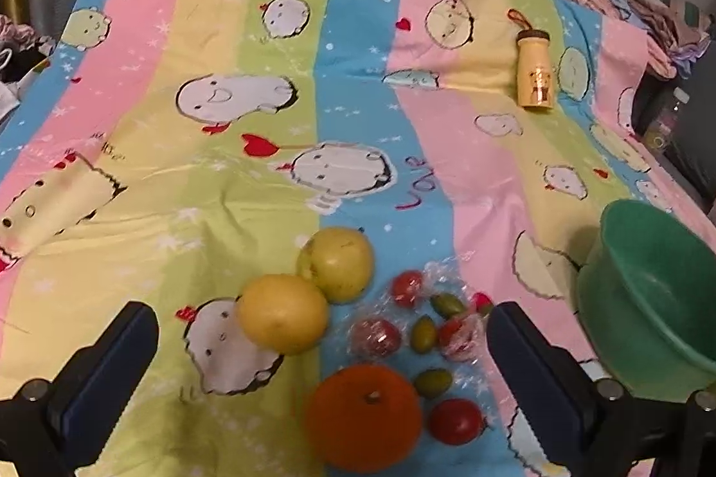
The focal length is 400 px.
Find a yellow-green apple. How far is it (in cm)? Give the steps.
Location: (336, 264)
Edge pixels: (312, 235), (366, 287)
Size in the image = √((366 - 312)² + (287 - 235)²) = 75 px
True size ≈ 5.3 cm
Distance from the camera = focal length · true size / size in the image = 400 · 5.3 / 75 = 28.3 cm
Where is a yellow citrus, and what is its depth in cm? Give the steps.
Location: (282, 314)
Edge pixels: (238, 299), (327, 326)
Size in the image = √((327 - 238)² + (326 - 299)²) = 93 px
True size ≈ 5.9 cm
Distance from the camera = focal length · true size / size in the image = 400 · 5.9 / 93 = 25.4 cm
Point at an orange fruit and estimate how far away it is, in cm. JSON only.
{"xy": [364, 417], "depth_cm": 17.7}
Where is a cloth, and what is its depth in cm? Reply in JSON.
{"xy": [196, 43], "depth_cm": 57.8}
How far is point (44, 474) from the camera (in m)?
0.04
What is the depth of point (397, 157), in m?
0.43
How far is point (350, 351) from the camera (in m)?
0.25
